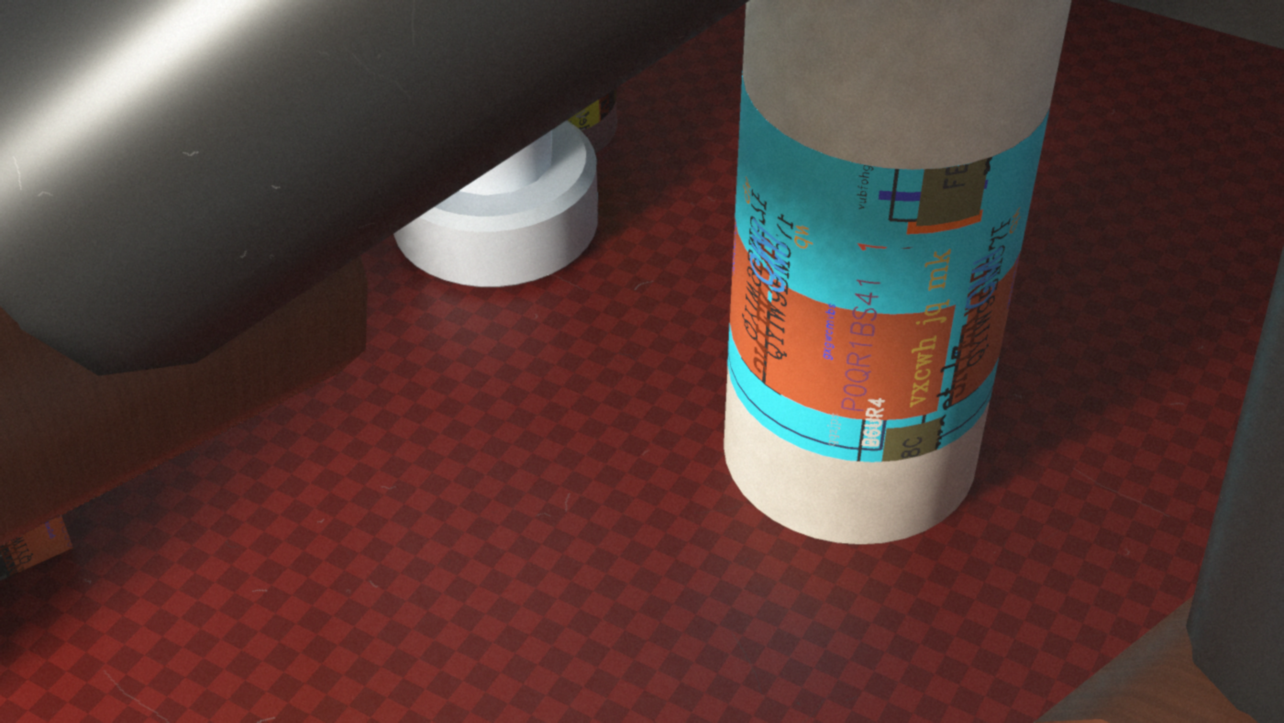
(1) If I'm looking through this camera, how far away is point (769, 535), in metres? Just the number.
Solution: 0.559
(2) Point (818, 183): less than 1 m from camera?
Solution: yes
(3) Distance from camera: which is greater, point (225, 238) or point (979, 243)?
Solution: point (979, 243)
